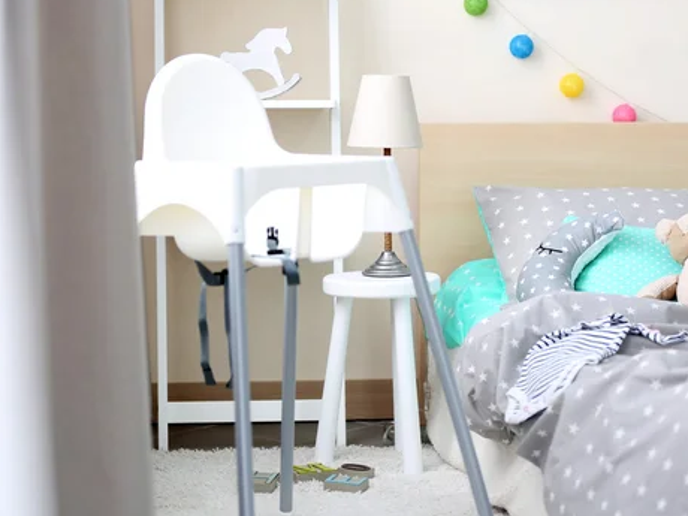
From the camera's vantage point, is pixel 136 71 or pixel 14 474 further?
pixel 136 71

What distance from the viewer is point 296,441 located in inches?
118

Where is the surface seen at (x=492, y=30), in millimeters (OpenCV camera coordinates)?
(428, -654, 3193)

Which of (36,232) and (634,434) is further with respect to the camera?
(634,434)

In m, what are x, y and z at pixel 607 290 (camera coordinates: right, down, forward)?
(0.60, 0.07, 2.52)

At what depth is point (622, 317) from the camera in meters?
2.03

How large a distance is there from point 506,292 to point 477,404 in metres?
0.62

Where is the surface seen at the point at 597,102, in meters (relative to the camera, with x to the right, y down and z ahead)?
(0.74, -0.45, 3.22)

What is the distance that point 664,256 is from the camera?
8.52 ft

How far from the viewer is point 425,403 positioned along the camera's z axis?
2994 mm

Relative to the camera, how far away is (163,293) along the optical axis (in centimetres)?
299

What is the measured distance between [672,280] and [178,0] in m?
1.60

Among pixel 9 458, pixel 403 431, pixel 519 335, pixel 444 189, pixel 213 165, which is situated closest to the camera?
pixel 9 458

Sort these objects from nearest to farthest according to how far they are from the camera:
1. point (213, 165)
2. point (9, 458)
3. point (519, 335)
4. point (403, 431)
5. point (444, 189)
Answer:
point (9, 458)
point (213, 165)
point (519, 335)
point (403, 431)
point (444, 189)

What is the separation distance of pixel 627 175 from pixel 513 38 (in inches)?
20.1

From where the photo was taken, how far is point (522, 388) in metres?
2.00

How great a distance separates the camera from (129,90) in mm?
509

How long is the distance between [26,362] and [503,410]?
167cm

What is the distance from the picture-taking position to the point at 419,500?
2.38 meters

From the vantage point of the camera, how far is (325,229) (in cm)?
188

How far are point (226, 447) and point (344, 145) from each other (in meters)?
0.93

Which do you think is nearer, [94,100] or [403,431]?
[94,100]

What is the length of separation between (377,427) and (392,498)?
771 mm
